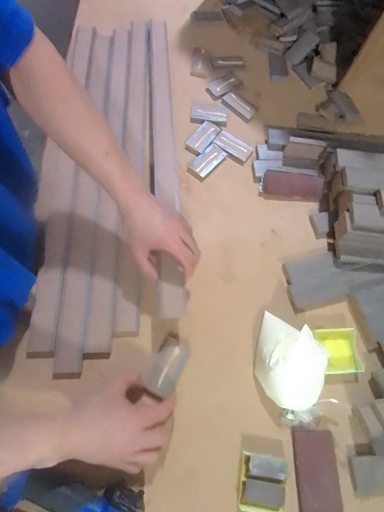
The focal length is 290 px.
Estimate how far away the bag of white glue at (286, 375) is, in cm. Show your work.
Endpoints: (289, 324), (290, 425)
Physical size ≈ 14.9 cm
Size in the image = √((290 - 289)² + (425 - 324)²) = 101 px
Depth = focal length · physical size / size in the image = 290 · 14.9 / 101 = 42.8 cm
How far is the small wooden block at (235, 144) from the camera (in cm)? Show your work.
Endpoints: (217, 135), (249, 157)
Physical size ≈ 8.1 cm
Size in the image = √((249 - 217)² + (157 - 135)²) = 39 px
Depth = focal length · physical size / size in the image = 290 · 8.1 / 39 = 60.2 cm
